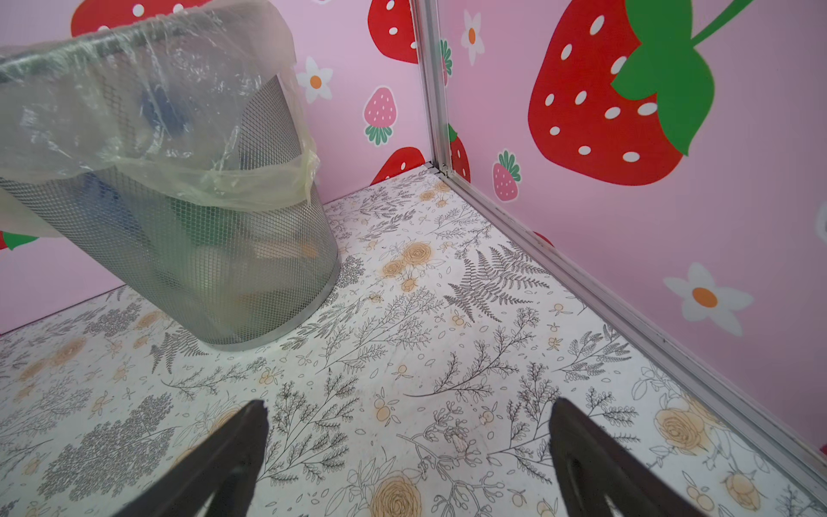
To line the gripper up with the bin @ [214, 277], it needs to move 187 millimetres left.
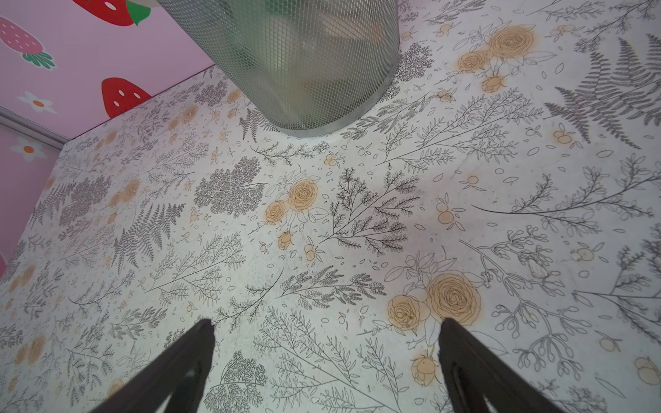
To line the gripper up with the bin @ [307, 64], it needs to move 20 millimetres left.
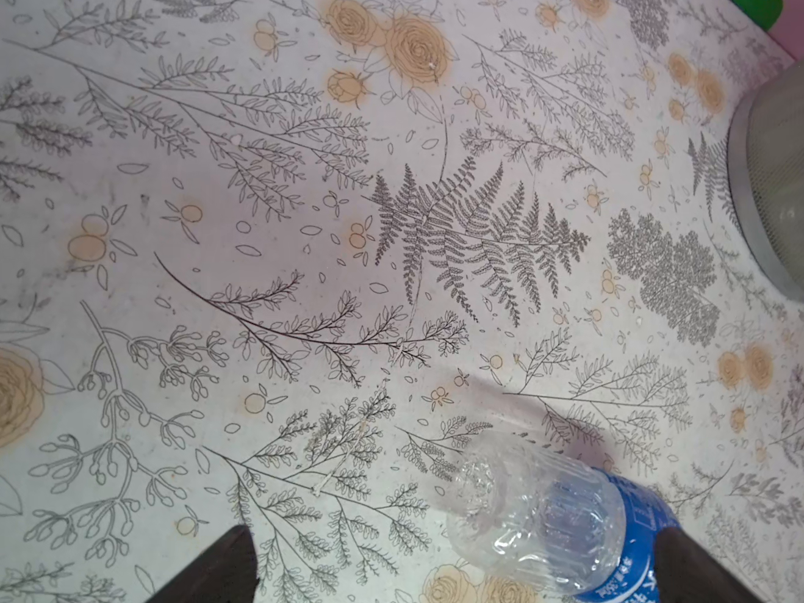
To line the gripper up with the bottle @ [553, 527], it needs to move 44 millimetres right.
